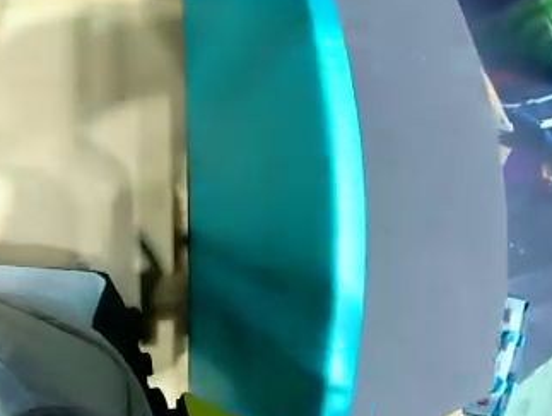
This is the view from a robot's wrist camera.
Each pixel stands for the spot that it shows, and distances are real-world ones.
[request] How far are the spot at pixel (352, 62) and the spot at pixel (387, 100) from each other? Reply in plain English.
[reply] Straight-line distance, the spot at pixel (352, 62) to the spot at pixel (387, 100): 41 mm.
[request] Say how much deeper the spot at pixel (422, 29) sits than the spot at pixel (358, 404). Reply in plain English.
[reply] Along the optical axis, the spot at pixel (422, 29) is offset behind the spot at pixel (358, 404) by 82 mm.
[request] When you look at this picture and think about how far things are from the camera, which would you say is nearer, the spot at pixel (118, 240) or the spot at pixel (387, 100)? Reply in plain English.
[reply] The nearer to the camera, of the spot at pixel (118, 240) and the spot at pixel (387, 100), is the spot at pixel (118, 240).
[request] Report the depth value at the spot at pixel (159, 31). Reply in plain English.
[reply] In camera coordinates, the spot at pixel (159, 31) has a depth of 199 mm.
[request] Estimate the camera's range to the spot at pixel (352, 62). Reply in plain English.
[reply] The scene depth at the spot at pixel (352, 62) is 273 mm.
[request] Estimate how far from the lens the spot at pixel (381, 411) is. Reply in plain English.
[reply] The distance between the lens and the spot at pixel (381, 411) is 259 mm.
